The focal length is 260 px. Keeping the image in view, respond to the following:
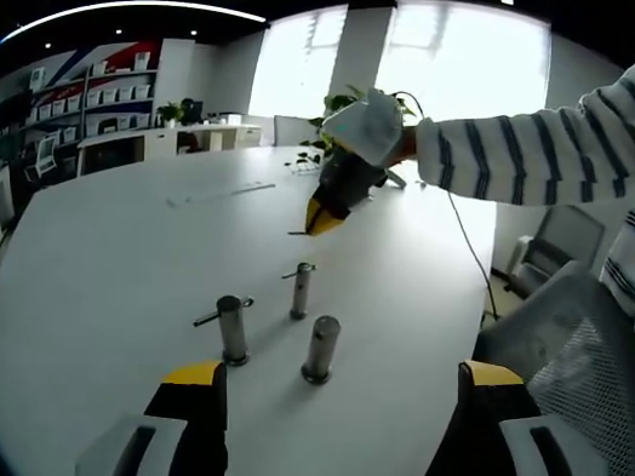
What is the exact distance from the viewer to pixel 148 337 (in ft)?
0.657

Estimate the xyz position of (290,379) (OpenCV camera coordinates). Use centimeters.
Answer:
(-2.5, 12.1, 19.6)

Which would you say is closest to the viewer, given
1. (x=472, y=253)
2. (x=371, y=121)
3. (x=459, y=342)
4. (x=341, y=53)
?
(x=371, y=121)

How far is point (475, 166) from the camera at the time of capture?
0.245 meters

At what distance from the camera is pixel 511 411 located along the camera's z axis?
0.055 m

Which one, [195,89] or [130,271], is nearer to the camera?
[130,271]

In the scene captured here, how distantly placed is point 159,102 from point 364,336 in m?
5.428

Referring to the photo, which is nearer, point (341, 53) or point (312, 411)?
point (312, 411)

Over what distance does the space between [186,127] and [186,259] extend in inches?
118.62

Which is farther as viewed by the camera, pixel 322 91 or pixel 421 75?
pixel 322 91

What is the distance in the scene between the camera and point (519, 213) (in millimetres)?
1839

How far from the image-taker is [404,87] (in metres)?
2.307

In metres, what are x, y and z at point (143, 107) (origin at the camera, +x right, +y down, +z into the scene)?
(-3.301, -2.485, 3.538)

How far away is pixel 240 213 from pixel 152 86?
16.804 feet

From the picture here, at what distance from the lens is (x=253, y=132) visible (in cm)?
307.5

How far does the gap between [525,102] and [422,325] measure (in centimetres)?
259.6

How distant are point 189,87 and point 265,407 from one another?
571.3 centimetres

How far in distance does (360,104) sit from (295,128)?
5.527 feet

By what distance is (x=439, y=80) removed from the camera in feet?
6.713

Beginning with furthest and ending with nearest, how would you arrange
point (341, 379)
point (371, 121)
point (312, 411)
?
point (371, 121) > point (341, 379) > point (312, 411)

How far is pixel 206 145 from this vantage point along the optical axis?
352.1 cm

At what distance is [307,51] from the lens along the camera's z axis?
299.0 cm

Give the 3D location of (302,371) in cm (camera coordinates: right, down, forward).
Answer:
(-1.5, 11.7, 20.5)
